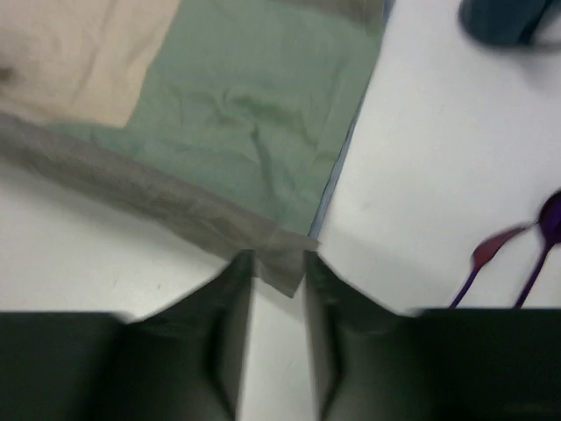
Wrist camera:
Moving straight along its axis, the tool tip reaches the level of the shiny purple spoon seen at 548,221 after 9.6 cm.
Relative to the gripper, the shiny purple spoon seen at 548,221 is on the right.
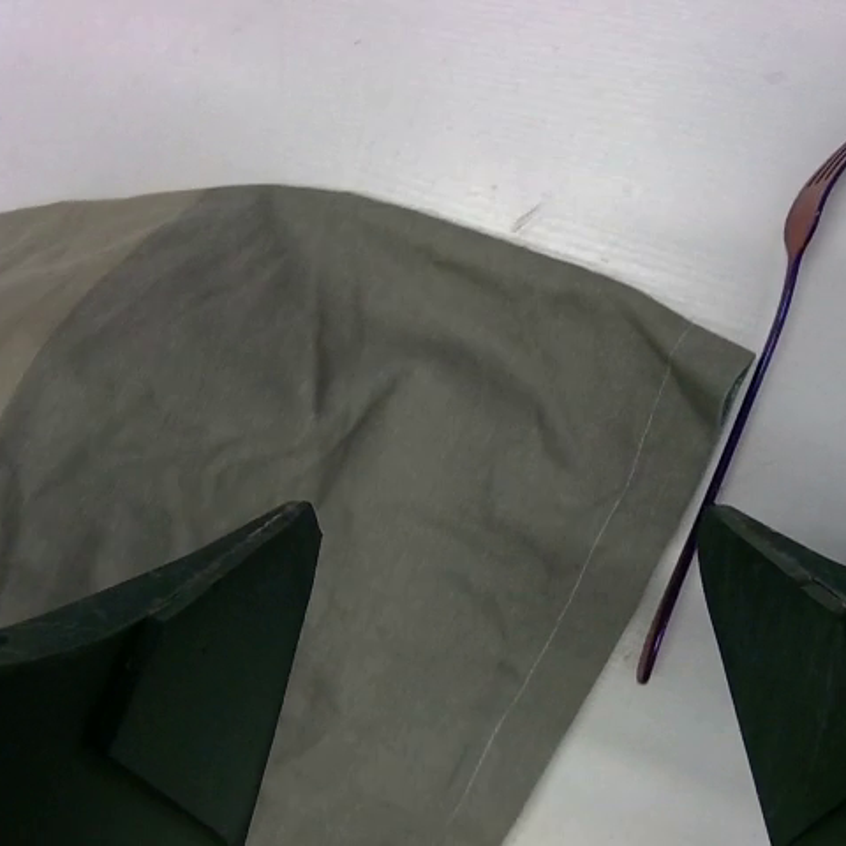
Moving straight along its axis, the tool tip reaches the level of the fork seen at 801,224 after 11.9 cm.
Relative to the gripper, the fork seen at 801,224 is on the right.
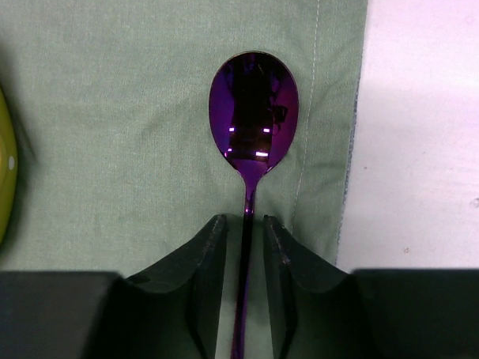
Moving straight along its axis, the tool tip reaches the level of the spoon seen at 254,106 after 2.6 cm.
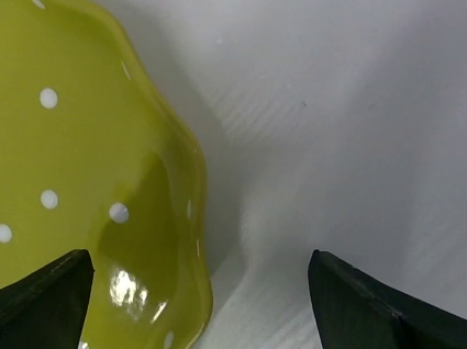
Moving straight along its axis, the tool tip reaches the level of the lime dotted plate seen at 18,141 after 4.4 cm.
